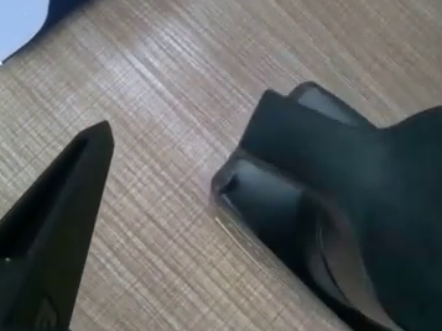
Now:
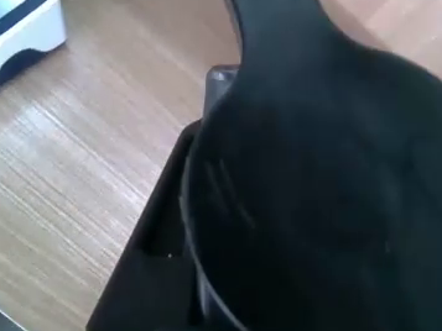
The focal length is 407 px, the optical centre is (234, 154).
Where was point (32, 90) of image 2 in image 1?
[120, 25]
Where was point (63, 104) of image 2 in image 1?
[174, 52]
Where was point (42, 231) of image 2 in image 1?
[126, 298]
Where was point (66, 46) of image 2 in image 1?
out of view
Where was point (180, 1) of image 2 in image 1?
out of view
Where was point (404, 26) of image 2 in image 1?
out of view
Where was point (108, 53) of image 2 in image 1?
out of view
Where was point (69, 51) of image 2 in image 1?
out of view
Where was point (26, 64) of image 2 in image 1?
out of view
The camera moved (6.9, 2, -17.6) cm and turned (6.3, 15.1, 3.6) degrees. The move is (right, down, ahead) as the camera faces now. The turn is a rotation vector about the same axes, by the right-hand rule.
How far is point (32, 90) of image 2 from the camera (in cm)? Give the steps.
Same point in image 1: (120, 25)
Lens distortion: small
With the camera's turn undone = (120, 25) rotated by (-6.3, -15.1, -3.6) degrees = (-10, 72)
Shift in x = -10 − 32 = -42 px
Pixels from centre = -10 − 234 = -244 px
Depth = (focal length × move right − pixels from centre × move ahead) / shift = (407 × 6.9 − (-244) × (-17.6)) / (-42) = (2808.3 − 4294.4) / (-42) = -1486.1 / (-42) = 35.4 cm
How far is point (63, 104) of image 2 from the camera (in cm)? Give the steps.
Same point in image 1: (174, 52)
Lens distortion: small
With the camera's turn undone = (174, 52) rotated by (-6.3, -15.1, -3.6) degrees = (54, 100)
Shift in x = 54 − 63 = -9 px, too small to triangulate
Depth by eye ≈ 35.3 cm
